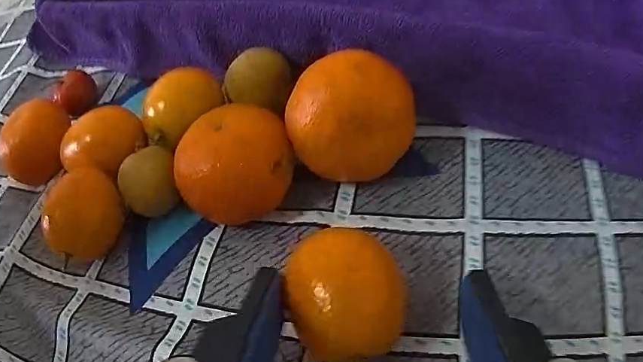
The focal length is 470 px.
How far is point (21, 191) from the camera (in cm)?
16.4
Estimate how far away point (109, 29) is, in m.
0.193
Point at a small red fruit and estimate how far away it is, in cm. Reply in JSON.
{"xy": [77, 93], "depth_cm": 18.5}
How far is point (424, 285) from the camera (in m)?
0.130
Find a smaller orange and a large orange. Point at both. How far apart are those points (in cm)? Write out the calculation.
Smaller orange: at (344, 287), depth ~ 10.6 cm
Large orange: at (348, 117), depth ~ 13.4 cm
Difference in the image plane ~ 4.2 cm
Depth difference = 13.4 - 10.6 = 2.8 cm
Straight-line distance = sqrt(difference in the image plane**2 + depth difference**2) = sqrt(4.2**2 + 2.8**2) = 5.0 cm
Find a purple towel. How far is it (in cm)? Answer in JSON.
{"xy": [536, 8], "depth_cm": 20.3}
